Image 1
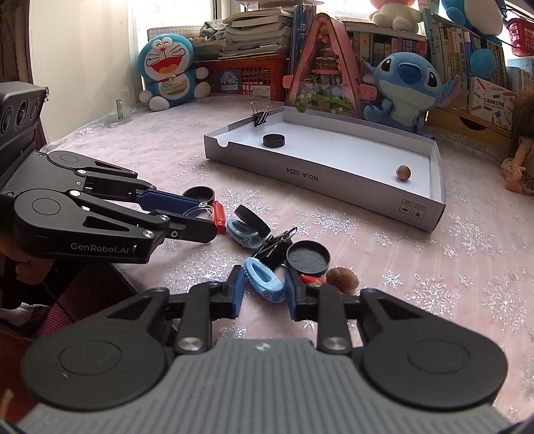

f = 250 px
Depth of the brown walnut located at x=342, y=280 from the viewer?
roughly 15.9 cm

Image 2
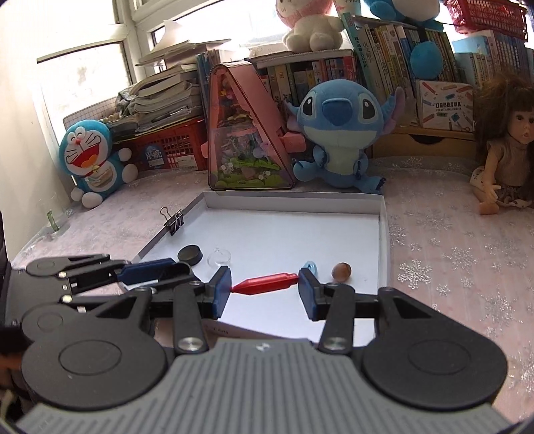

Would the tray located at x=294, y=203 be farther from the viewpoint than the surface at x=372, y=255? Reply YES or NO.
YES

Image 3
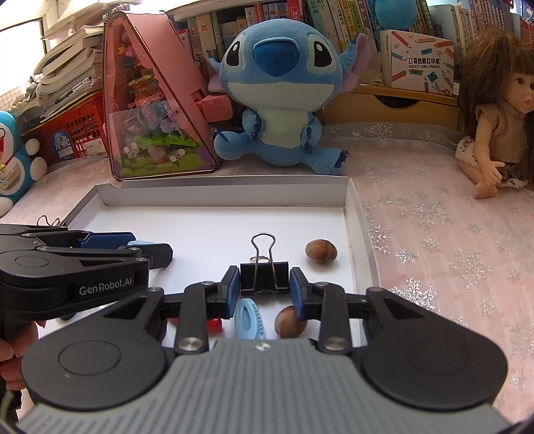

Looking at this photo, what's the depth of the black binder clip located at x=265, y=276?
roughly 14.4 cm

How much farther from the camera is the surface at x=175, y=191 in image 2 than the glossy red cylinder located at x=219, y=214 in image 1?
31.2 cm

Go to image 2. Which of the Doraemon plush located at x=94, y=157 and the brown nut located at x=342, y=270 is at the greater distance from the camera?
the Doraemon plush

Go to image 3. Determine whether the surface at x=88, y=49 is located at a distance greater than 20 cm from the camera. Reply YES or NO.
YES

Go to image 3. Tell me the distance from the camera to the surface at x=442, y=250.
roughly 17.3 cm

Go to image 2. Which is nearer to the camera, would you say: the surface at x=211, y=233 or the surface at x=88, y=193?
the surface at x=211, y=233

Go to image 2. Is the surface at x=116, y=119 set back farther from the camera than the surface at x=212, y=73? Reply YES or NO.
YES

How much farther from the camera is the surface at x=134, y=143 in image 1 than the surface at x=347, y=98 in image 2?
8.1 cm

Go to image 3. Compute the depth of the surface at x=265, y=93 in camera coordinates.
roughly 24.6 cm

